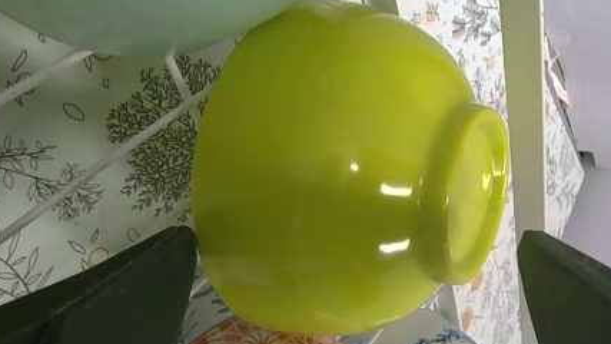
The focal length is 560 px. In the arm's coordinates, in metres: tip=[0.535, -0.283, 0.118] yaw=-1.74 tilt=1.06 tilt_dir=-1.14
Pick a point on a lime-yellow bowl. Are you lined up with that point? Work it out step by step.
Lime-yellow bowl: pixel (351, 162)
Spot straight below the gripper: (355, 243)
Offset right in the picture: about -0.009 m
Offset up in the picture: about 0.027 m
Picture right, in the arm's axes = (cos(yaw), sin(yaw)) = (cos(-1.74), sin(-1.74)) = (-0.168, -0.986)
Picture up, in the arm's axes = (-sin(yaw), cos(yaw)) = (0.986, -0.168)
Move = offset right * picture right + offset up * picture up = -0.009 * (-0.168, -0.986) + 0.027 * (0.986, -0.168) = (0.028, 0.004) m
Goal = tip + move = (0.535, -0.283) + (0.028, 0.004) = (0.563, -0.279) m
Distance to move = sqrt(0.028^2 + 0.004^2) = 0.028 m
Lined up (within 0.02 m)? 0.028 >= 0.02, so no
